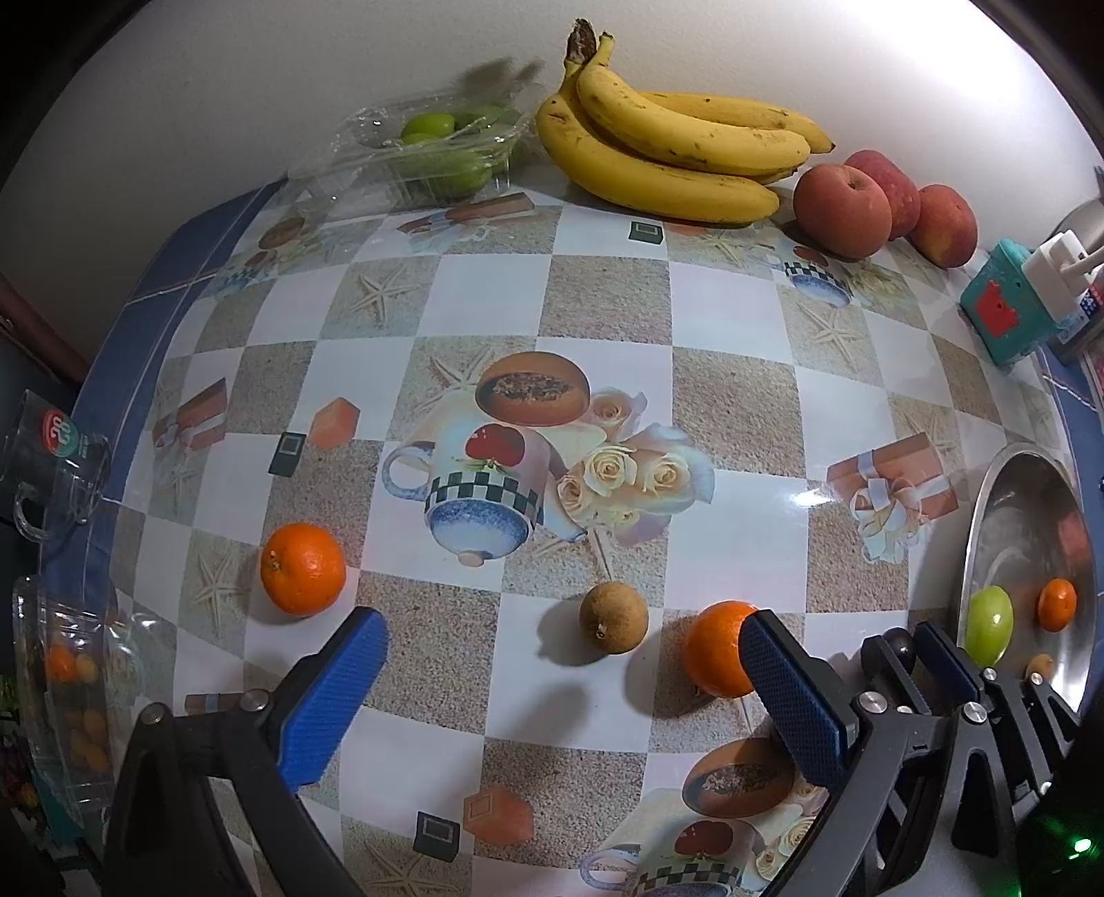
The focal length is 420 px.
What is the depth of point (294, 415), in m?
0.198
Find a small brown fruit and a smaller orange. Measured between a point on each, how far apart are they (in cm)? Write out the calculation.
Small brown fruit: pixel (611, 611), depth ≈ 14.1 cm
Smaller orange: pixel (301, 555), depth ≈ 14.5 cm
Difference across the image ≈ 12.2 cm
Depth difference = 14.5 - 14.1 = 0.4 cm
Straight-line distance = √(difference across the image² + depth difference²) = √(12.2² + 0.4²) = 12.2 cm
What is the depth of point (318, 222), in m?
0.257
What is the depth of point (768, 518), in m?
0.169
